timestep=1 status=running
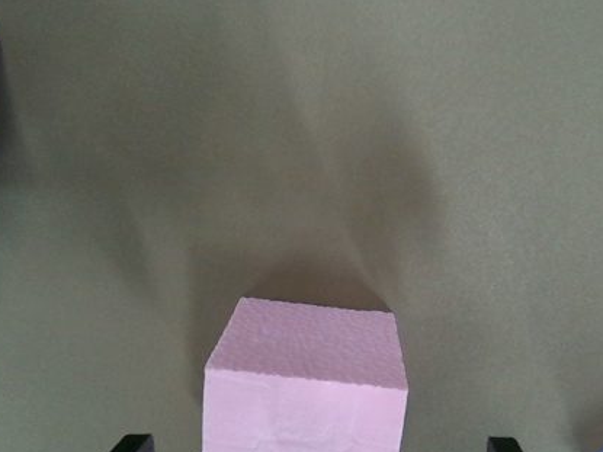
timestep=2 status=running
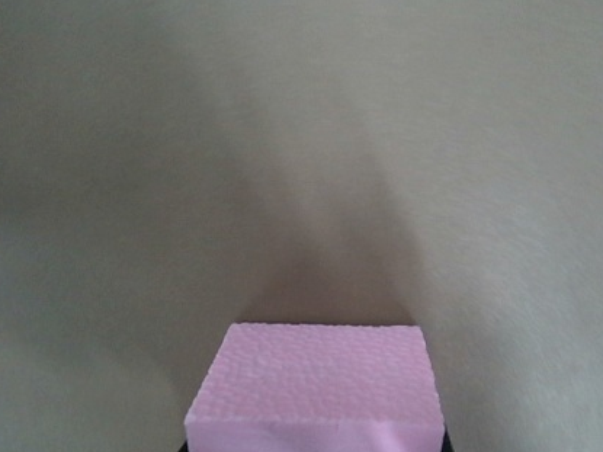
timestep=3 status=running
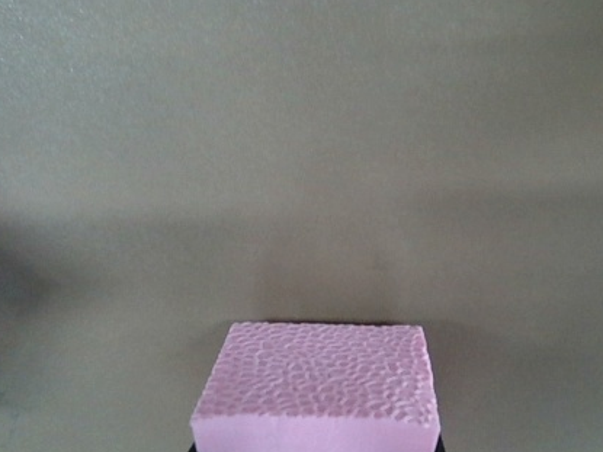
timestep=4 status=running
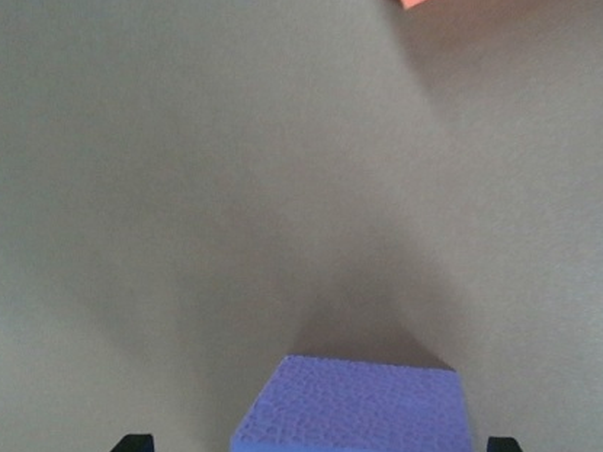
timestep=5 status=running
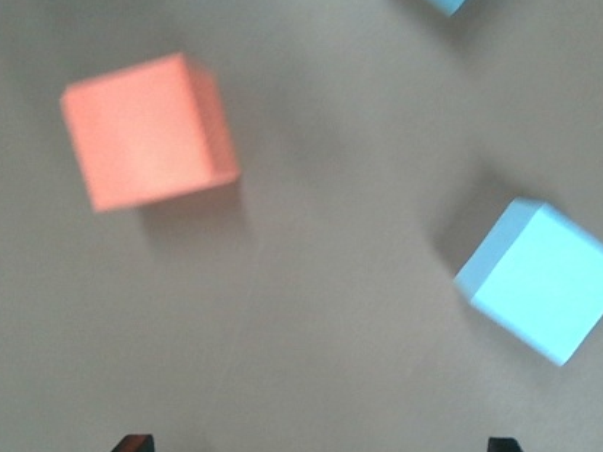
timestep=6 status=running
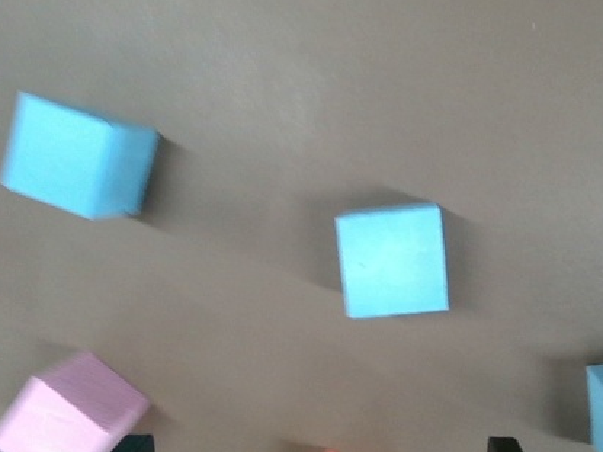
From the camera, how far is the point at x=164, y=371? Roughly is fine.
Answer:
around 0.43 meters
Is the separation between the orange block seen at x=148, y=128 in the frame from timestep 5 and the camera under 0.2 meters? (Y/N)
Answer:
N
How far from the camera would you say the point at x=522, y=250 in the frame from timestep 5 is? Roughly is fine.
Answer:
around 0.27 meters
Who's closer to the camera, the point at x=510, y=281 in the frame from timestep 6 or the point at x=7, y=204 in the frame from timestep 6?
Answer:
the point at x=510, y=281 in the frame from timestep 6
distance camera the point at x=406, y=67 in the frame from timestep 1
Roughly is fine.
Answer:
around 0.19 meters
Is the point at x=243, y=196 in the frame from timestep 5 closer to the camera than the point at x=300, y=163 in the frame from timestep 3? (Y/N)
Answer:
N
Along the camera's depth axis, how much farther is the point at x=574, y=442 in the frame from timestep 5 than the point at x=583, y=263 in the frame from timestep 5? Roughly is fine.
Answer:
around 0.07 meters
